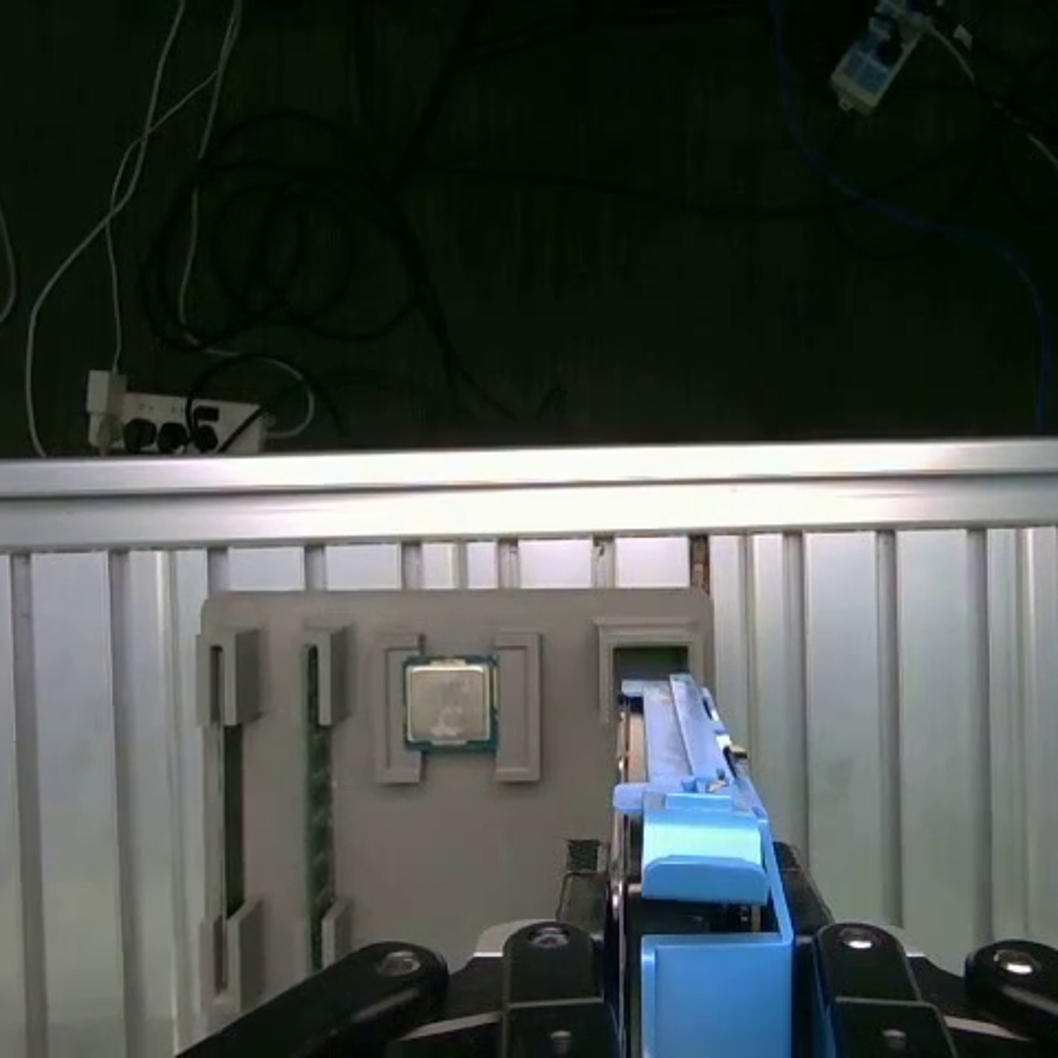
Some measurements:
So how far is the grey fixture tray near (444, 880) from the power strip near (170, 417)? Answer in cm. The distance separating the grey fixture tray and the power strip is roughly 102.4 cm.
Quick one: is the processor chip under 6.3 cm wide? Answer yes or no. yes
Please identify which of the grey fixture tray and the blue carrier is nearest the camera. Comparing how far the grey fixture tray and the blue carrier are from the camera, the nearer is the blue carrier.
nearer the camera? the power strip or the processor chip Between the power strip and the processor chip, the one more in the foreground is the processor chip.
